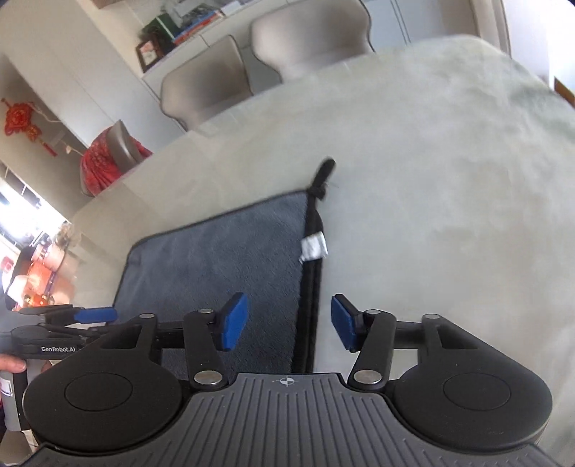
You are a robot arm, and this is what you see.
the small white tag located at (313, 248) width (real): 0.019 meters
